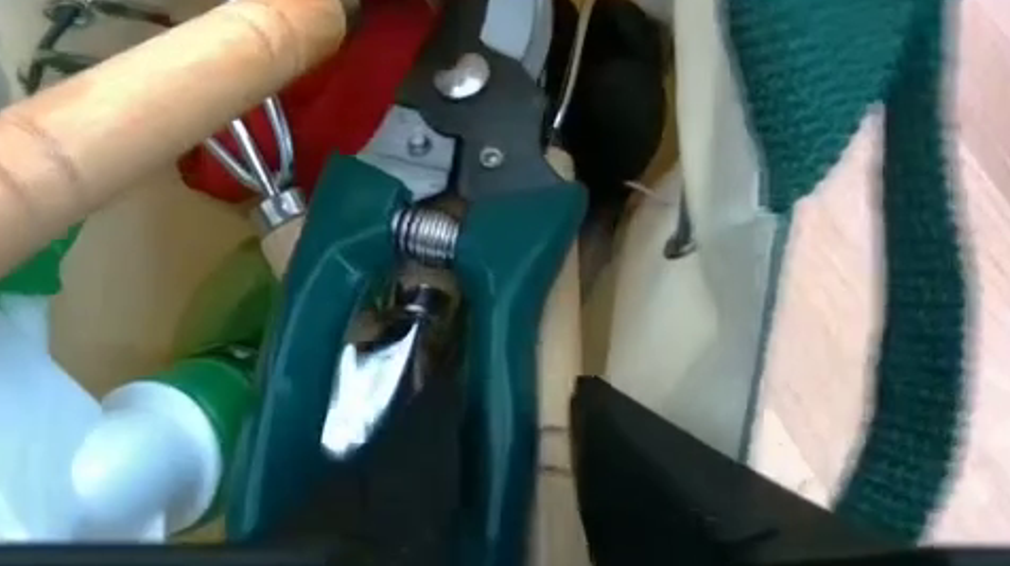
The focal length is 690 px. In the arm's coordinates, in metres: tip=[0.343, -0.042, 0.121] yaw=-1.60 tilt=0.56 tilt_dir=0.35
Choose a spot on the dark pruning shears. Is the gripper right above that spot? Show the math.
Dark pruning shears: pixel (501, 283)
Spot straight below the gripper: (509, 401)
Offset right in the picture ≈ -0.002 m
Offset up in the picture ≈ 0.018 m
Picture right, in the arm's axes = (cos(yaw), sin(yaw)) = (cos(-1.60), sin(-1.60)) = (-0.029, -1.000)
Picture up, in the arm's axes = (-sin(yaw), cos(yaw)) = (1.000, -0.029)
Move = offset right × picture right + offset up × picture up = -0.002 × (-0.029, -1.000) + 0.018 × (1.000, -0.029) = (0.018, 0.001) m
New position = tip + move = (0.343, -0.042) + (0.018, 0.001) = (0.361, -0.041) m
Distance to move = √(0.018² + 0.001²) = 0.018 m
Lined up (within 0.02 m)? 0.018 < 0.02, so yes
